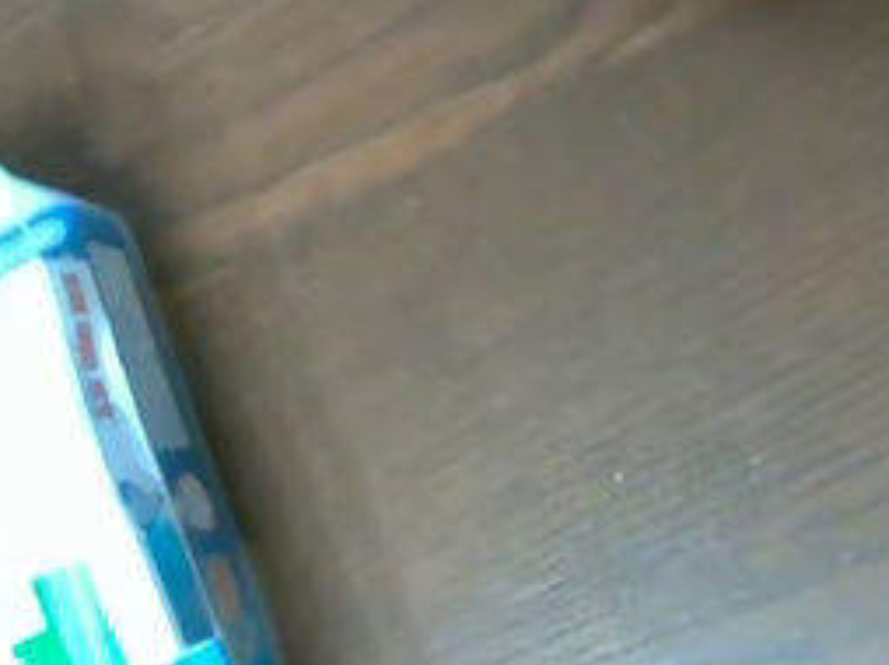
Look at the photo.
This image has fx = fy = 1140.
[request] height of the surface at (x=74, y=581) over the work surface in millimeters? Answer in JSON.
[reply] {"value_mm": 61}
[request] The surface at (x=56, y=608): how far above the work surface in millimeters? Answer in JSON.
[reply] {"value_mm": 61}
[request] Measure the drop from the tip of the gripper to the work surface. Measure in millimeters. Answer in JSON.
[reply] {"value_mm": 245}
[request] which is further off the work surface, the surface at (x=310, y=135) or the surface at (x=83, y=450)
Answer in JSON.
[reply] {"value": "surface at (x=83, y=450)"}
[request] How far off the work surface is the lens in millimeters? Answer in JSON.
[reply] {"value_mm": 341}
